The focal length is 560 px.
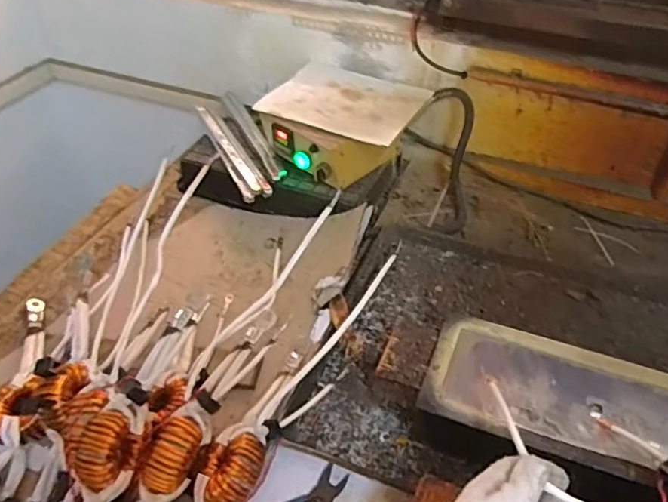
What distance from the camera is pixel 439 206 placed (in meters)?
0.997

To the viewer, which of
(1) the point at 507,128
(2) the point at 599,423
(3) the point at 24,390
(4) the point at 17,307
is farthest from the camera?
(1) the point at 507,128

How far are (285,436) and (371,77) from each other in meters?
0.664

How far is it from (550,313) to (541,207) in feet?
0.875

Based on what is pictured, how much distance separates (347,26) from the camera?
1004 mm

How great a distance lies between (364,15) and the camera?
1.015 m

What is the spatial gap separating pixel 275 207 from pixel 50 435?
1.520 feet

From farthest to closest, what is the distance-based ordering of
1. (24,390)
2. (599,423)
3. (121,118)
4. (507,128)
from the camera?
(121,118) → (507,128) → (24,390) → (599,423)

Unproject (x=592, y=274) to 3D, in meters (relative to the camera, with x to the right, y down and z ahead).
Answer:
(0.396, 0.036, 0.838)

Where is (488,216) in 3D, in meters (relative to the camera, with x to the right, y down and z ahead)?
(0.271, -0.061, 0.970)

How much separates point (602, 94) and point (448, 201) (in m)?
0.311

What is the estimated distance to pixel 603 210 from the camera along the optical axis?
985mm

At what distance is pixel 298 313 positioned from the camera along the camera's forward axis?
82.7cm

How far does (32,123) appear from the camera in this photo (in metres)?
1.417

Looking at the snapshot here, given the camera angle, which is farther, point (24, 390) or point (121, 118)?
point (121, 118)

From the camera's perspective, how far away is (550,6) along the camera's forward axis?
826 mm

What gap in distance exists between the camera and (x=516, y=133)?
0.980m

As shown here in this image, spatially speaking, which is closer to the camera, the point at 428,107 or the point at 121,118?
the point at 428,107

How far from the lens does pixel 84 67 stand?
1370mm

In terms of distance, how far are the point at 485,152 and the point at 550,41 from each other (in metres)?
0.234

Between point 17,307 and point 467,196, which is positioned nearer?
point 17,307

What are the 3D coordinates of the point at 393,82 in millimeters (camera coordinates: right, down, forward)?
(110, -311, 1021)

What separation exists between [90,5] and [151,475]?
108.5 centimetres
